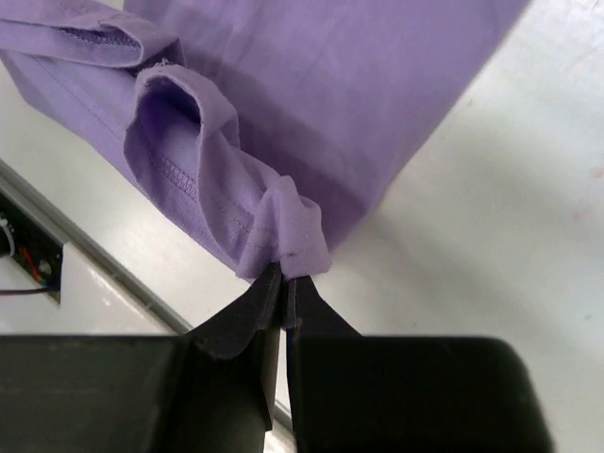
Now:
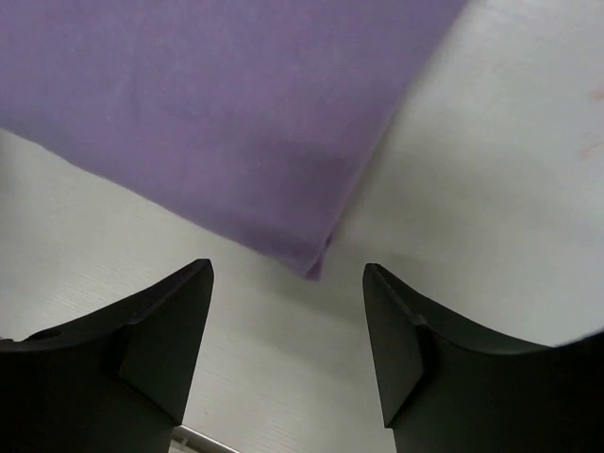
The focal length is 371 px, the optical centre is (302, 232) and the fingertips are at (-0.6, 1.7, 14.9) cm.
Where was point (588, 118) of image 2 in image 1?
[586, 187]
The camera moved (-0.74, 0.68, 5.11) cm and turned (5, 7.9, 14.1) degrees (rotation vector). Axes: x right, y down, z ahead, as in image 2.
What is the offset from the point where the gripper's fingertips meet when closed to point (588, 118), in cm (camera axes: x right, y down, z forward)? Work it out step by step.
Same point in image 1: (586, 187)
Lens distortion: small
Without the rotation = (586, 187) rotated by (-5, -7.9, -14.1) degrees = (496, 167)
Disparity in x = 496 - 588 = -92 px
Pixels from centre = 496 - 302 = 194 px
Depth = (focal length * move right - pixels from centre * move ahead) / disparity = (371 * (-0.74) - 194 * 5.11) / (-92) = (-274.54 - 991.34) / (-92) = -1265.88 / (-92) = 13.8 cm
Right of the camera ≈ 10.8 cm
Down from the camera ≈ -4.3 cm
Offset = (right, down, depth) - fingertips = (10.8, -4.3, 13.8) - (-0.6, 1.7, 14.9) = (11.4, -6.0, -1.1) cm
Would the fingertips close on that exact spot? no
